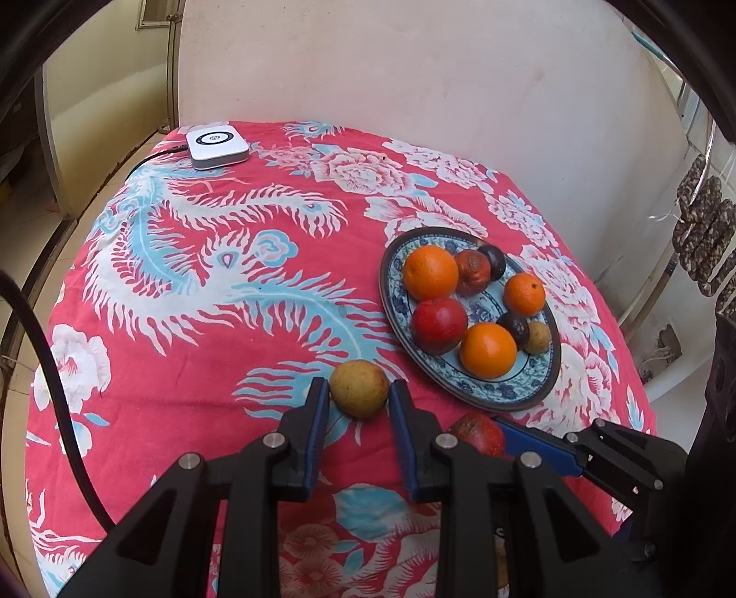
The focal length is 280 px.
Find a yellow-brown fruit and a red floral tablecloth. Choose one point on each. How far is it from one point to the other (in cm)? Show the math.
Yellow-brown fruit: at (359, 388), depth: about 11.4 cm
Red floral tablecloth: at (193, 322), depth: about 13.4 cm
Difference in the image plane: about 9.2 cm
Depth difference = 13.4 - 11.4 = 2.0 cm
Distance = sqrt(difference in the image plane^2 + depth difference^2) = sqrt(9.2^2 + 2.0^2) = 9.4 cm
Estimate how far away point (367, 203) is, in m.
0.235
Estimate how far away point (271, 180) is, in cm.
22.4
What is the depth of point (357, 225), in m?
0.213
